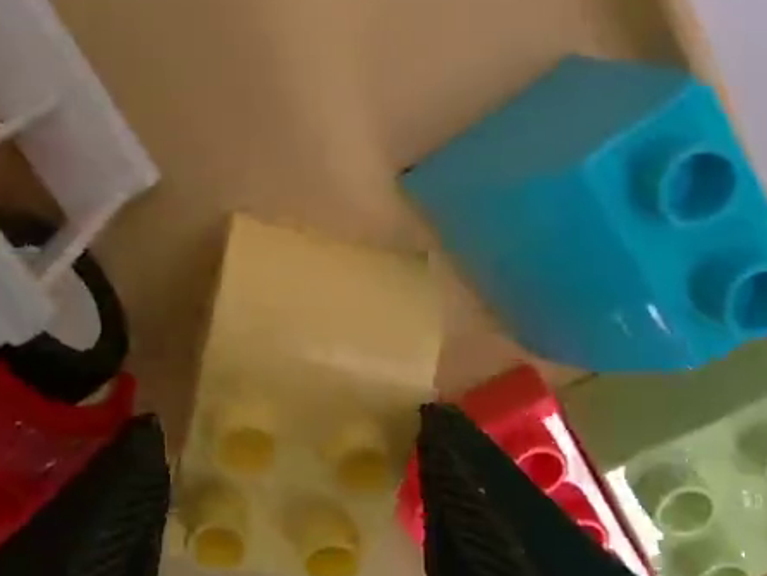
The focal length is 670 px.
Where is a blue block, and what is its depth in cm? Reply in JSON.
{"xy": [587, 215], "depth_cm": 7.5}
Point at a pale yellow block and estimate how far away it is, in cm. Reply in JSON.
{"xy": [320, 318], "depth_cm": 8.9}
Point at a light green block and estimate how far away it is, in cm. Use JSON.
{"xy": [716, 456], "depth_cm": 9.7}
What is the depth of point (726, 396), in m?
0.096
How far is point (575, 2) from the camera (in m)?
0.094
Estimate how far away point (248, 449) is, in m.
0.088
